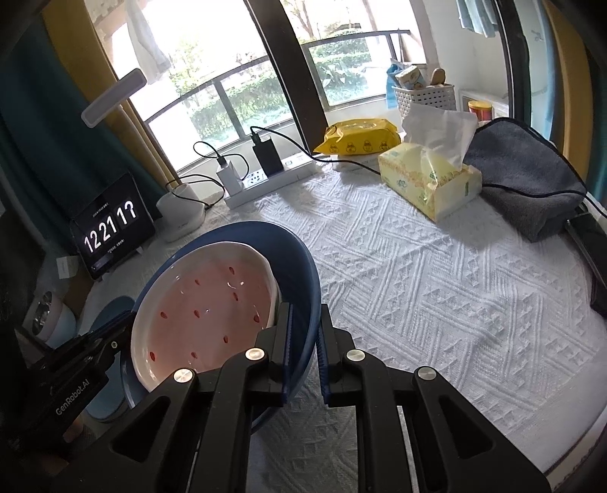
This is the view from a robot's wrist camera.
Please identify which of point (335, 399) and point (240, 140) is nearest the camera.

point (335, 399)

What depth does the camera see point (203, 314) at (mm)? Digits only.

179

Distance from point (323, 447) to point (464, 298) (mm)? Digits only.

171

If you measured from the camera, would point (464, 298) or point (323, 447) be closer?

point (323, 447)

